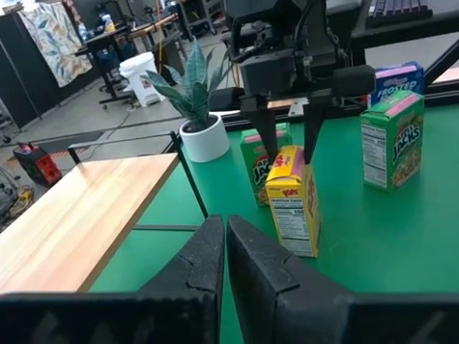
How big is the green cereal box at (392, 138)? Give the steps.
Real span ≈ 13.2 cm
Endpoints: (392, 95), (392, 189)
Apparent span = 189 - 95 = 94 px
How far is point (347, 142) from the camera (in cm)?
58.7
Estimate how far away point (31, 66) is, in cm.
538.1
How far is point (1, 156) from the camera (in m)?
4.12
